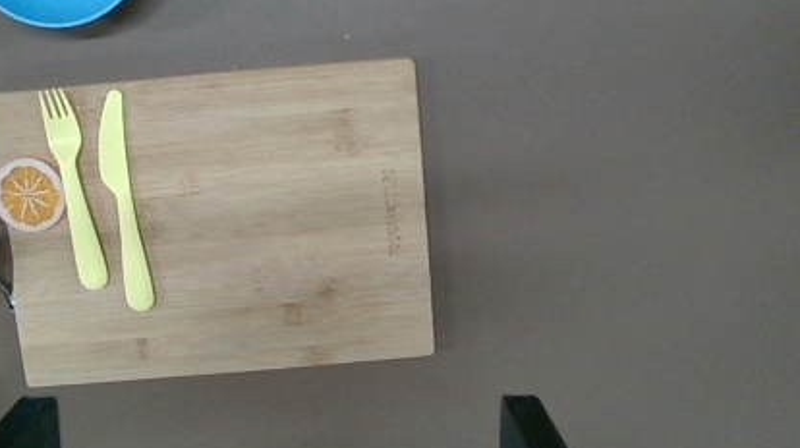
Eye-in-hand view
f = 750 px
How far would my fingertips travel in a straight line to get to the wooden cutting board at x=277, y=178? [mm] Reply in plain English.
Looks like 415 mm.
